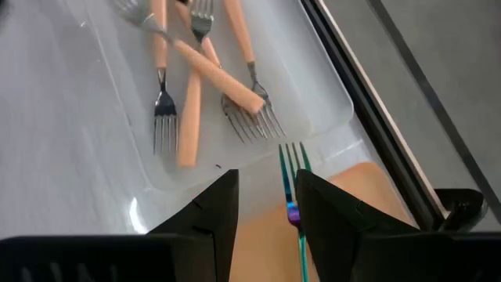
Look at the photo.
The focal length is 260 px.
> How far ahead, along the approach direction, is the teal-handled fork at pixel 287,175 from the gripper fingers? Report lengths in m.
0.085m forward.
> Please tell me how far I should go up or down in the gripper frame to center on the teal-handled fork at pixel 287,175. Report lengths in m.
Shift 0.041m down.
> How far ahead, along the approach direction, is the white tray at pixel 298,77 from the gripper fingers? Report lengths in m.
0.205m forward.
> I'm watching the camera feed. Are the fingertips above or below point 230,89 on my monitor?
The fingertips appear below point 230,89 in the image.
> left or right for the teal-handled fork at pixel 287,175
From what I can see, right.
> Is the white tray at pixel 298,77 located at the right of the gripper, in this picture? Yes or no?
Yes.
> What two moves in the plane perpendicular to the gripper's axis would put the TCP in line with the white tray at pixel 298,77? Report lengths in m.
Go 0.045m right and 0.021m up.
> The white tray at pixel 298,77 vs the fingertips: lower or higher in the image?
In the image, the white tray at pixel 298,77 appears higher than the fingertips.
